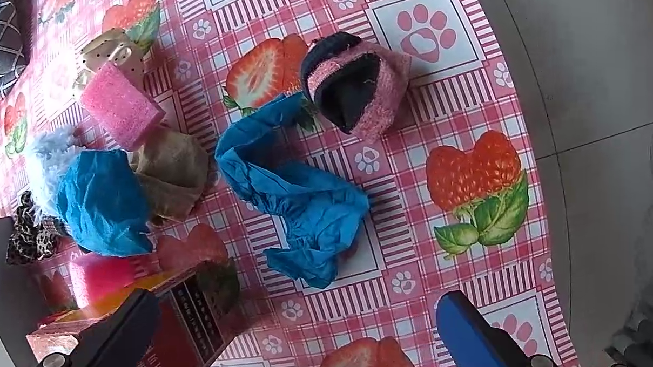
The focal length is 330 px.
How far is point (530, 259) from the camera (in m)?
0.208
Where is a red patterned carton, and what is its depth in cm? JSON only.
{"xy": [168, 345], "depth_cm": 19.4}
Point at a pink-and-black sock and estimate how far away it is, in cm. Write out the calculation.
Pixel: (355, 86)
Edges: (301, 65), (400, 103)
Size in the image = √((400 − 301)² + (103 − 65)²) = 106 px
Physical size ≈ 6.4 cm
Depth = focal length × physical size ÷ size in the image = 330 × 6.4 ÷ 106 = 19.9 cm
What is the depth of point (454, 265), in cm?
22.6
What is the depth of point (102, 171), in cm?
20.7
